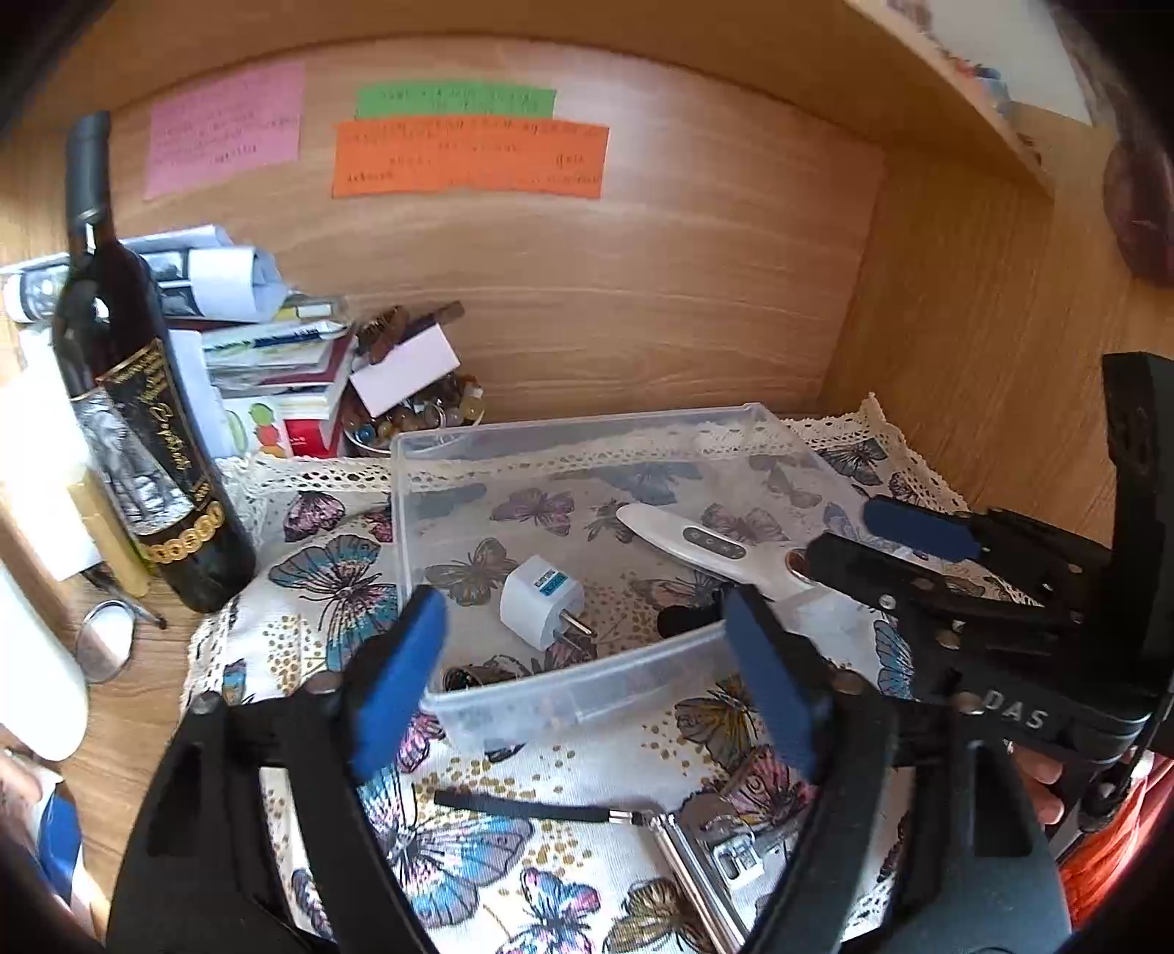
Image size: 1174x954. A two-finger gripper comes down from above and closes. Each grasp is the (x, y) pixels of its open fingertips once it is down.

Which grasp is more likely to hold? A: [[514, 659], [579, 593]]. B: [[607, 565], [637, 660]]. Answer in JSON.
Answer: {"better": "A", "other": "misses"}

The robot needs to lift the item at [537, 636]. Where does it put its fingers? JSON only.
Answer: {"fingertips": [[483, 579], [610, 655]]}

